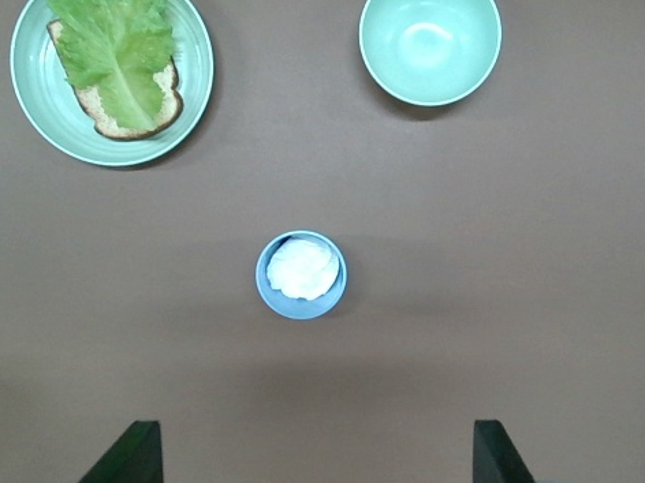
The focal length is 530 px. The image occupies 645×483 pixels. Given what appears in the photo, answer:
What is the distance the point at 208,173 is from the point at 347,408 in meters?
0.294

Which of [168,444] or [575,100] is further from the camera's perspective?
[168,444]

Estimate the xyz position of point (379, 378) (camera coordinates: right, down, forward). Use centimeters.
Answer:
(6.2, 14.9, 57.7)

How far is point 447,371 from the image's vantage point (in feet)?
1.879

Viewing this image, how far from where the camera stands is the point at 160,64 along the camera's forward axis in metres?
0.536

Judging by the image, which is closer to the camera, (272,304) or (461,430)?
(272,304)

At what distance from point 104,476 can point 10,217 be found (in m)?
0.537

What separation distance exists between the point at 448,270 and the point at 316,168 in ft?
0.586

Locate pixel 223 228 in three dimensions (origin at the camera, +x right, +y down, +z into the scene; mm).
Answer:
(-104, -14, 567)

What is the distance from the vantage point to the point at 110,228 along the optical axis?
571 millimetres

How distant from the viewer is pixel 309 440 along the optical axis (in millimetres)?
586

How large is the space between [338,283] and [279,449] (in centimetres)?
20.3

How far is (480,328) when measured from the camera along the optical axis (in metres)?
0.567

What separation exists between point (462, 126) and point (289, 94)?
18.5cm

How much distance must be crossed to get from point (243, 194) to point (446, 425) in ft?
1.096

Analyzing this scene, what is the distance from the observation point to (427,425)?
1.901 feet

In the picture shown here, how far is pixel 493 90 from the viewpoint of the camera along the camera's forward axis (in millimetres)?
542

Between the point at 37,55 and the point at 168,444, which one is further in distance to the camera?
the point at 168,444

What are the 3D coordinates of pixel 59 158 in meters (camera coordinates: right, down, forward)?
(-0.275, -0.087, 0.566)

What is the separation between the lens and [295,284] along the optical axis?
21.65 inches

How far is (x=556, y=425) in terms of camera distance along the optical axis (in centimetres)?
57.4
